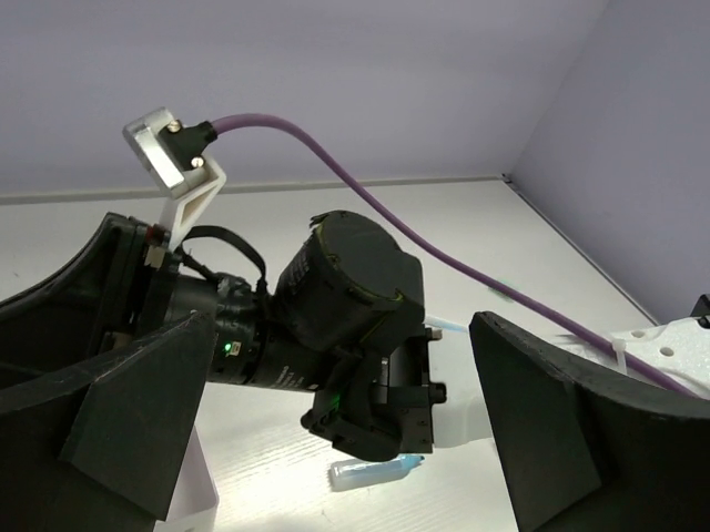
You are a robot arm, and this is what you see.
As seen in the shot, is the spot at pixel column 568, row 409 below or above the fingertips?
The spot at pixel column 568, row 409 appears below the fingertips in the shot.
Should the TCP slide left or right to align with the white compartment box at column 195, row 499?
The answer is left.
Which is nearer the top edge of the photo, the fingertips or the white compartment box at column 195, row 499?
The fingertips are closer to the top edge than the white compartment box at column 195, row 499.
